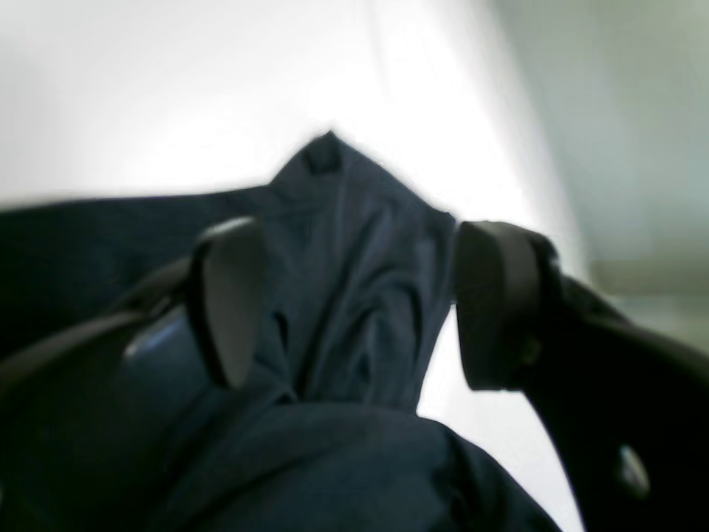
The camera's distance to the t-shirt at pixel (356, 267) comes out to 24.6 cm.
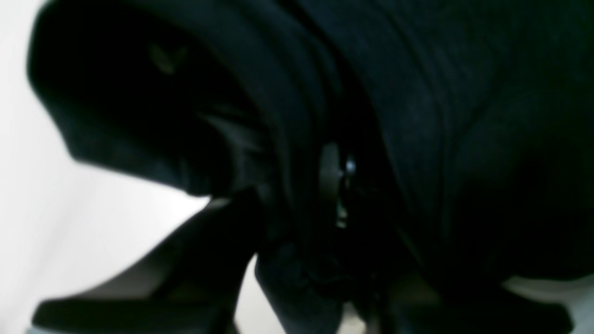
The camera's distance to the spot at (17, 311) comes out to 23.8 cm.
